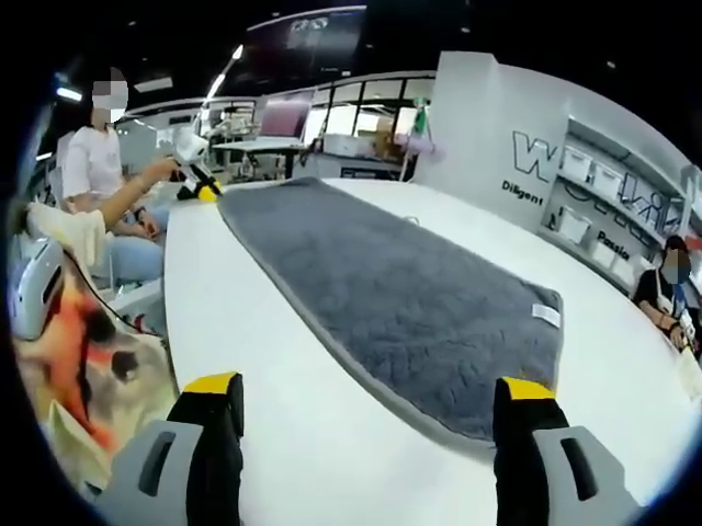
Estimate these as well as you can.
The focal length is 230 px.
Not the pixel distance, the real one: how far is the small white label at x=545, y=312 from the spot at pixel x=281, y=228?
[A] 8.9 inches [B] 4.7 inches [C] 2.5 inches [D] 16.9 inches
D
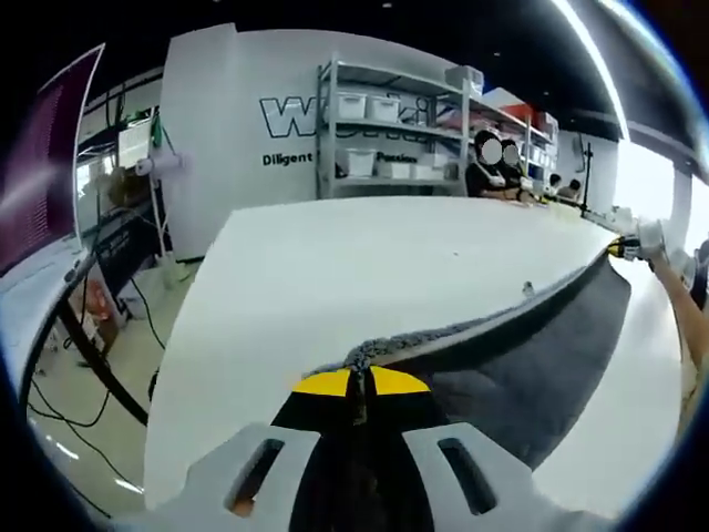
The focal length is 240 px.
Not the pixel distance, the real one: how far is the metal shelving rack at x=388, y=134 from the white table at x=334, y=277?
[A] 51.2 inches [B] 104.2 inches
B
